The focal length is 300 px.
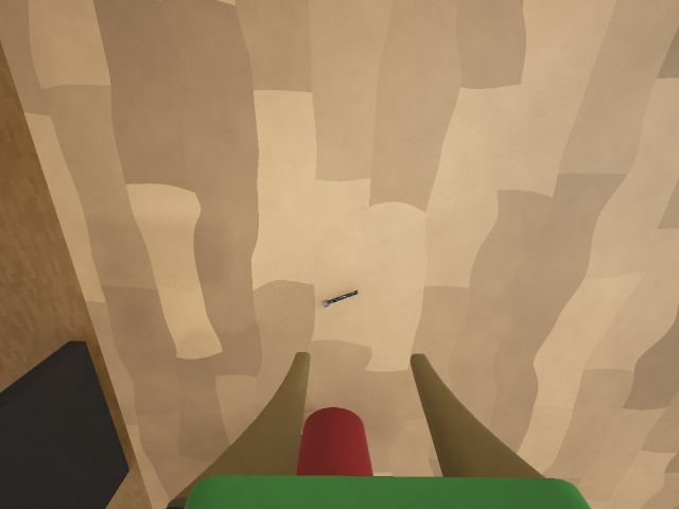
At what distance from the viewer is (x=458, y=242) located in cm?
18.8

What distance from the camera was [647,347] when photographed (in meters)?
0.217

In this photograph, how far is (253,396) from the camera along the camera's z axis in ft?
0.777

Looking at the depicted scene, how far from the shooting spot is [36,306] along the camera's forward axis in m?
1.247

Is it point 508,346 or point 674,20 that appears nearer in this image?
point 674,20

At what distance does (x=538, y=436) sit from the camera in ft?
0.824

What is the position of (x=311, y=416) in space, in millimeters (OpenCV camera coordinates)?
(-23, 131, 241)

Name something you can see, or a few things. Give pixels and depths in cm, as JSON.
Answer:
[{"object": "bolt", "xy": [345, 296], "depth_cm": 19.9}, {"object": "cup", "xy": [333, 444], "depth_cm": 20.8}]

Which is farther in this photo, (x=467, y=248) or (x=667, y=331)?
(x=667, y=331)

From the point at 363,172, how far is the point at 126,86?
5.26 inches

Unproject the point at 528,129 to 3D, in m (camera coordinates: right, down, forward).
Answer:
(0.104, -0.068, 0.164)

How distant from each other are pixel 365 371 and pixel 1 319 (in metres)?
1.807

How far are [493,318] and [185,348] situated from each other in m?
0.224

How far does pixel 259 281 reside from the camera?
0.654 ft

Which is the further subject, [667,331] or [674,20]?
[667,331]

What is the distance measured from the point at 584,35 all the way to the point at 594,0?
0.046 ft

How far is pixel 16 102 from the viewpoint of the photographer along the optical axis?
963 mm

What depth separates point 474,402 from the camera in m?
0.238
